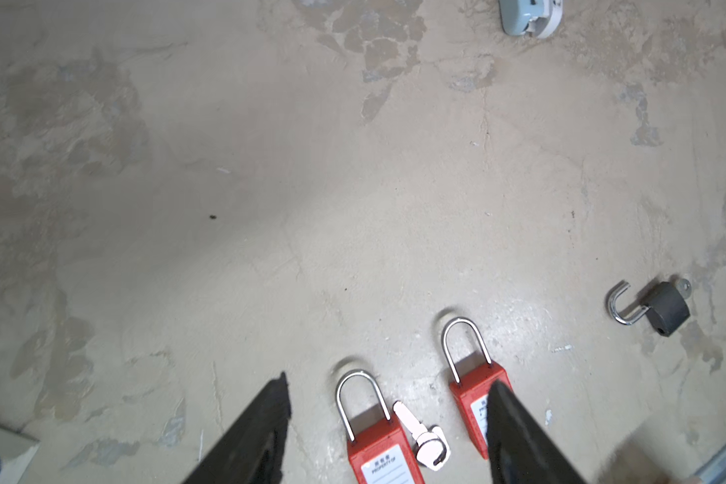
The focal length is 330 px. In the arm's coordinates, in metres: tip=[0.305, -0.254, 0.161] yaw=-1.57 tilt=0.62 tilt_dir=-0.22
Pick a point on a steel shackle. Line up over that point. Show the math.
Steel shackle: pixel (355, 372)
Going straight down, the gripper lands at: (352, 318)
Error right in the picture ≈ 0.002 m
Error up in the picture ≈ -0.033 m
Picture right, in the arm's axes = (cos(yaw), sin(yaw)) = (cos(-1.57), sin(-1.57)) = (0.001, -1.000)
Picture up, in the arm's axes = (-sin(yaw), cos(yaw)) = (1.000, 0.001)
Move = error right × picture right + error up × picture up = 0.002 × (0.001, -1.000) + (-0.033) × (1.000, 0.001) = (-0.033, -0.002) m
Target = tip + move = (0.305, -0.254) + (-0.033, -0.002) = (0.272, -0.256) m
Distance to move = √((-0.033)² + (-0.002)²) = 0.033 m
Lined up before moving (within 0.02 m)? 0.033 ≥ 0.02, so no
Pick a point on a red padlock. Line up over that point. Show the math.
Red padlock: pixel (471, 389)
Going straight down, the gripper lands at: (352, 318)
Error right in the picture ≈ 0.081 m
Error up in the picture ≈ -0.045 m
Picture right, in the arm's axes = (cos(yaw), sin(yaw)) = (cos(-1.57), sin(-1.57)) = (0.001, -1.000)
Picture up, in the arm's axes = (-sin(yaw), cos(yaw)) = (1.000, 0.001)
Move = error right × picture right + error up × picture up = 0.081 × (0.001, -1.000) + (-0.045) × (1.000, 0.001) = (-0.045, -0.081) m
Target = tip + move = (0.305, -0.254) + (-0.045, -0.081) = (0.260, -0.335) m
Distance to move = √((-0.045)² + (-0.081)²) = 0.093 m
Lined up before moving (within 0.02 m)? 0.093 ≥ 0.02, so no
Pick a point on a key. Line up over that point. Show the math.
Key: pixel (434, 451)
Going straight down, the gripper lands at: (352, 318)
Error right in the picture ≈ 0.060 m
Error up in the picture ≈ -0.089 m
Picture right, in the arm's axes = (cos(yaw), sin(yaw)) = (cos(-1.57), sin(-1.57)) = (0.001, -1.000)
Picture up, in the arm's axes = (-sin(yaw), cos(yaw)) = (1.000, 0.001)
Move = error right × picture right + error up × picture up = 0.060 × (0.001, -1.000) + (-0.089) × (1.000, 0.001) = (-0.089, -0.060) m
Target = tip + move = (0.305, -0.254) + (-0.089, -0.060) = (0.216, -0.314) m
Distance to move = √((-0.089)² + (-0.060)²) = 0.107 m
Lined up before moving (within 0.02 m)? 0.107 ≥ 0.02, so no
